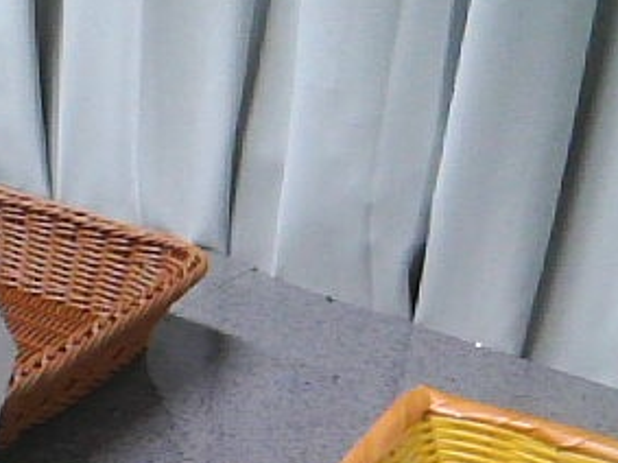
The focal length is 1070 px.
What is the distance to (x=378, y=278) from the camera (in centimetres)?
76.4

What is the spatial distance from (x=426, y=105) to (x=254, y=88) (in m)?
0.148

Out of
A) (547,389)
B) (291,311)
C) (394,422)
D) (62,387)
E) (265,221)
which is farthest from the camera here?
(265,221)

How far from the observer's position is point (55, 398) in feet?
1.836

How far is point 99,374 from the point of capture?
1.967 feet

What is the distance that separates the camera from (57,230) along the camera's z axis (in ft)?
2.310

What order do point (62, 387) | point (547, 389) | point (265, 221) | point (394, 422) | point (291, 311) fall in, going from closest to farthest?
point (394, 422)
point (62, 387)
point (547, 389)
point (291, 311)
point (265, 221)

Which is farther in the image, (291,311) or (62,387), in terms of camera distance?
(291,311)

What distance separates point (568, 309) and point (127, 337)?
0.301m

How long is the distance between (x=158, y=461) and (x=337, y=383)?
14.7 cm

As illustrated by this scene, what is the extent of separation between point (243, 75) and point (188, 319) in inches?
7.50

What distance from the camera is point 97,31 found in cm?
82.5

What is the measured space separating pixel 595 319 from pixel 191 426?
284 millimetres

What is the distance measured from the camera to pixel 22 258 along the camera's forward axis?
2.348 feet

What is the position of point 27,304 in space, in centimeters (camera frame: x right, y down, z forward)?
(-18.7, 4.8, 69.3)

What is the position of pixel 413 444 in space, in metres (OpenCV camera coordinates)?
(0.050, 0.101, 0.511)

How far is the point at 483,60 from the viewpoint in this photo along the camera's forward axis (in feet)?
2.232

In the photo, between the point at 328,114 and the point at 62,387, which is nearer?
the point at 62,387

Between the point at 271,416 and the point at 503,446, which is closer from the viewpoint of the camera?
the point at 503,446

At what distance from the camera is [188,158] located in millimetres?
826

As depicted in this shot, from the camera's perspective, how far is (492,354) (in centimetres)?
73.6

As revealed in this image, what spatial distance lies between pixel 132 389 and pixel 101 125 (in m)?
0.296

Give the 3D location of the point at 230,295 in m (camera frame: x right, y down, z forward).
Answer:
(-0.056, 0.046, 0.768)
